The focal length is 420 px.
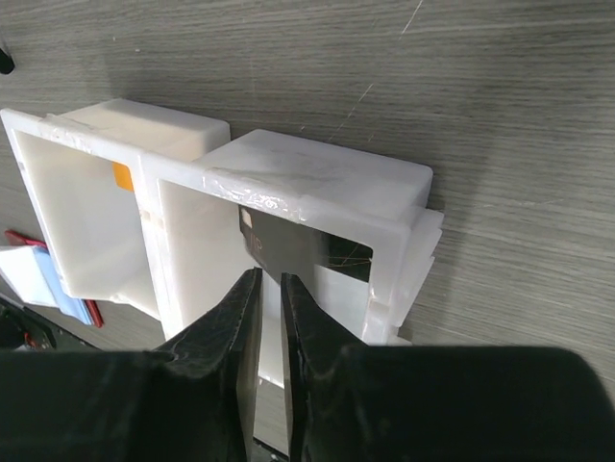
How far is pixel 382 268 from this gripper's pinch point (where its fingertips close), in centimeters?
4.1

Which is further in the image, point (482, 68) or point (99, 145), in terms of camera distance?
point (99, 145)

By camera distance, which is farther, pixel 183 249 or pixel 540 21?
pixel 183 249

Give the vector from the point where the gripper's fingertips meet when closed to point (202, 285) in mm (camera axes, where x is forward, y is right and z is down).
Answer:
(91, -48, 15)

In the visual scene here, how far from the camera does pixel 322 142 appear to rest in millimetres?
224

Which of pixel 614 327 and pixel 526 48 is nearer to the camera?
pixel 526 48

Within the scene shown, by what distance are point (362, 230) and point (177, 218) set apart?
0.323 ft

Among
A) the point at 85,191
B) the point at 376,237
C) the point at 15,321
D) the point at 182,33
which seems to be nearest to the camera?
the point at 376,237

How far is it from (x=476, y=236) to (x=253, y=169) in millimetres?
112

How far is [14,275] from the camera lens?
0.50 metres

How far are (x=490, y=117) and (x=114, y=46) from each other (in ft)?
0.78

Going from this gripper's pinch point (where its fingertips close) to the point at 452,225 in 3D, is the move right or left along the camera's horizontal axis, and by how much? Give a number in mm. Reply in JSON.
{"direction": "right", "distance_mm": 86}

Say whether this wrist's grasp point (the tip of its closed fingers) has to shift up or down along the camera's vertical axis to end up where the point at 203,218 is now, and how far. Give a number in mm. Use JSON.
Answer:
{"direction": "up", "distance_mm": 24}

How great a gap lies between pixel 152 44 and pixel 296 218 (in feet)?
0.56

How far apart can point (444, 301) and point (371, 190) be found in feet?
0.32

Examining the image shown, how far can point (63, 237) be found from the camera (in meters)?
0.29

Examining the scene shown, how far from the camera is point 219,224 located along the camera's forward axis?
0.763ft

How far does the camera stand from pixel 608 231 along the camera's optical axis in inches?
7.07

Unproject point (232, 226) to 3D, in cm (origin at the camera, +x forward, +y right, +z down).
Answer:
(24.7, -4.6, -0.3)

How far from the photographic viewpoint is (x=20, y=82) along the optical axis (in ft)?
1.13

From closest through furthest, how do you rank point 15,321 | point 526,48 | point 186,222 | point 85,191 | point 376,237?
1. point 376,237
2. point 526,48
3. point 186,222
4. point 85,191
5. point 15,321

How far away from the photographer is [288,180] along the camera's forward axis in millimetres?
173

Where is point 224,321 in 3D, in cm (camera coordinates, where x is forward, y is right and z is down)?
(9.4, -1.9, 2.1)

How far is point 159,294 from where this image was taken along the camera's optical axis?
0.751 ft

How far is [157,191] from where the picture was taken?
186mm

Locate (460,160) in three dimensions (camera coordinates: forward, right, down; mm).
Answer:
(194, 69, -32)

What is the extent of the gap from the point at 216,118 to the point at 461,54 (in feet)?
0.47
